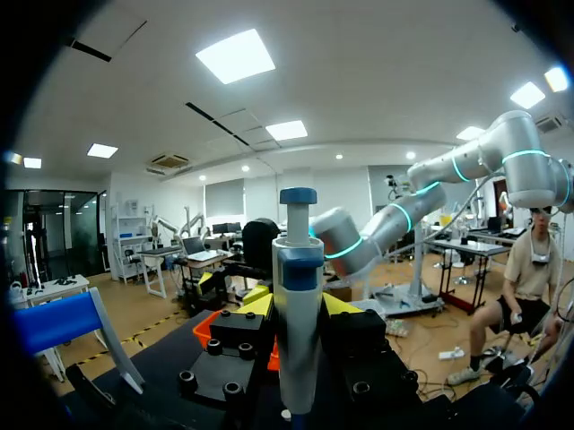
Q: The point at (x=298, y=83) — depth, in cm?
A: It's about 169.6 cm away.
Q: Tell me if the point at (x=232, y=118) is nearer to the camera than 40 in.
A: no
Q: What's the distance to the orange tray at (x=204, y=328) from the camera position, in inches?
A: About 17.8 in.
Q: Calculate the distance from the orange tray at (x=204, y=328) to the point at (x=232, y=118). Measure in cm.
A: Roughly 267.5 cm.
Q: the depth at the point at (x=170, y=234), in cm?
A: I'd say 448.5 cm.
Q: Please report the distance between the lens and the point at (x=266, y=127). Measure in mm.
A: Its depth is about 2674 mm.
